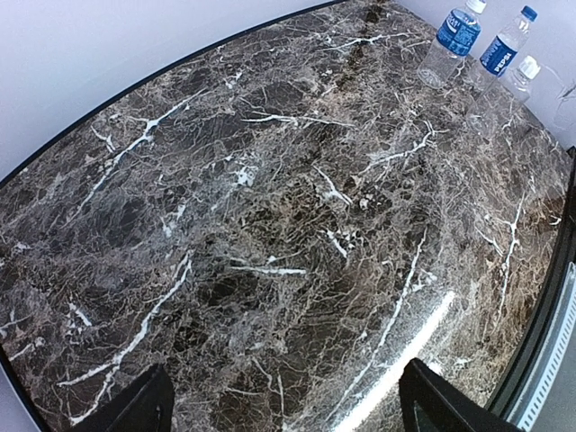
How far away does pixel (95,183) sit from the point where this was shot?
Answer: 0.360 meters.
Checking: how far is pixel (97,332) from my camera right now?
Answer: 0.291 meters.
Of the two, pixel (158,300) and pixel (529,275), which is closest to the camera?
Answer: Pixel (158,300).
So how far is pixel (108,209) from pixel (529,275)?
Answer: 0.643 meters.
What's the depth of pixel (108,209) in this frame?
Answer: 0.349 meters.
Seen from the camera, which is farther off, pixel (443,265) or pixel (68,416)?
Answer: Pixel (443,265).
